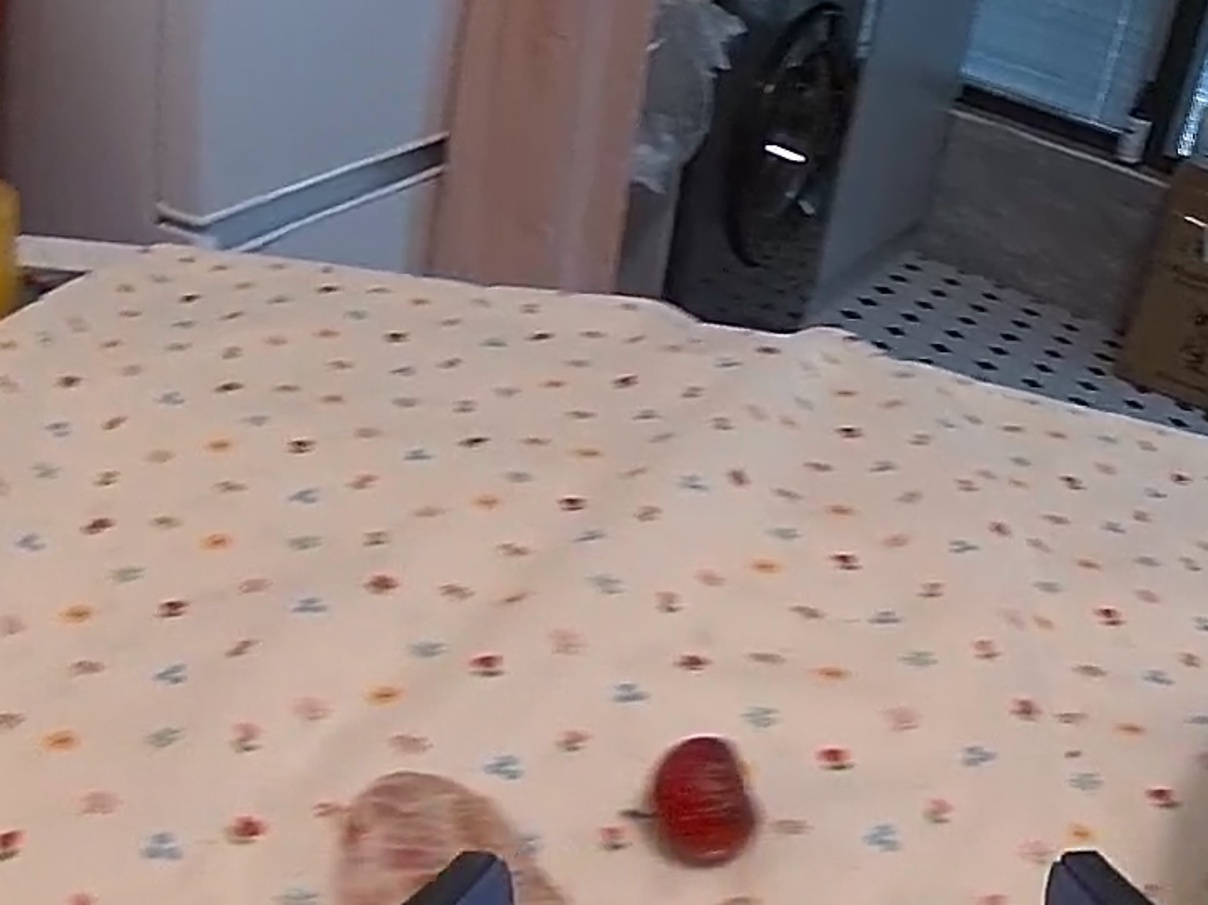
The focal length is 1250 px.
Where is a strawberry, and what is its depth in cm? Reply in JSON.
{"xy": [702, 797], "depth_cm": 25.9}
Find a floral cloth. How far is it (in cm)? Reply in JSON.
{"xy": [461, 535], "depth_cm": 34.7}
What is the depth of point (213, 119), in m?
0.825
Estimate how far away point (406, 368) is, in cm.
42.3
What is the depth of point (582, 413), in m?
0.423
